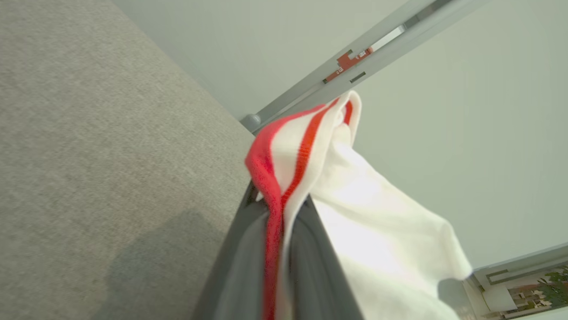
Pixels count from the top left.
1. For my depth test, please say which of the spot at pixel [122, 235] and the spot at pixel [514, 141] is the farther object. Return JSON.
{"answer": "spot at pixel [514, 141]"}
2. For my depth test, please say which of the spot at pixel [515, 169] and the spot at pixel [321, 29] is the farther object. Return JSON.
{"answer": "spot at pixel [515, 169]"}
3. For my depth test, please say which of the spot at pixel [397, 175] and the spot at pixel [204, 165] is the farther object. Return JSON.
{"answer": "spot at pixel [397, 175]"}
